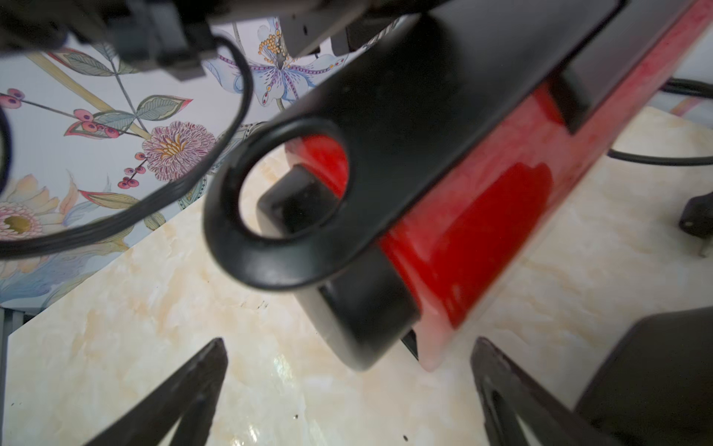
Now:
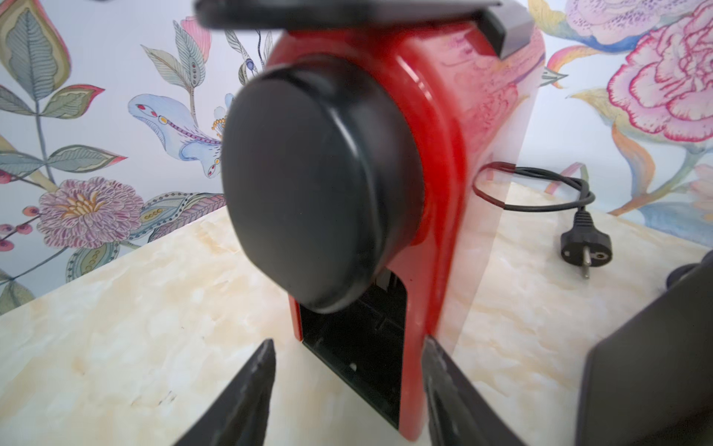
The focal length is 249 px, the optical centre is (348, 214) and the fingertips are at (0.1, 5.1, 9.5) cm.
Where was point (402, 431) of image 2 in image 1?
[421, 364]
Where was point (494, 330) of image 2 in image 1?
[535, 286]
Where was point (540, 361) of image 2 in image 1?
[576, 321]
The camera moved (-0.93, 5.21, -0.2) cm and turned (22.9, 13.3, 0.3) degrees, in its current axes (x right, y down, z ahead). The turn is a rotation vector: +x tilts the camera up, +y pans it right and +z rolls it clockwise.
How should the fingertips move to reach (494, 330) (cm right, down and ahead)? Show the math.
Match in image 1: (535, 286)
Lens distortion: small
Corrected for the turn = (535, 286) rotated by (-22.9, -13.3, -0.3) degrees = (485, 393)
Parallax in y = 393 - 330 = 63 px
Pixels from centre = 393 - 214 = 179 px
Depth = (focal length * move down - pixels from centre * move ahead) / parallax = (249 * 5.21 - 179 * (-0.2)) / 63 = (1297.29 - (-35.8)) / 63 = 1333.09 / 63 = 21.2 cm
Right of the camera: about 12.4 cm
Down from the camera: about 9.3 cm
From the fingertips = (right, down, depth) - fingertips = (12.4, 9.3, 21.2) - (0.1, 5.1, 9.5) = (12.3, 4.2, 11.7) cm
Is that point where the fingertips would close? no
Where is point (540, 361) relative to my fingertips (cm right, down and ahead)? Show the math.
Match in image 1: (576, 321)
Lens distortion: small
Corrected for the turn = (576, 321) rotated by (-22.9, -13.3, -0.3) degrees = (532, 432)
Parallax in y = 432 - 361 = 71 px
Pixels from centre = 432 - 214 = 218 px
Depth = (focal length * move down - pixels from centre * move ahead) / parallax = (249 * 5.21 - 218 * (-0.2)) / 71 = (1297.29 - (-43.6)) / 71 = 1340.89 / 71 = 18.9 cm
Right of the camera: about 14.6 cm
Down from the camera: about 10.4 cm
From the fingertips = (right, down, depth) - fingertips = (14.6, 10.4, 18.9) - (0.1, 5.1, 9.5) = (14.5, 5.3, 9.4) cm
Is that point where the fingertips would close? no
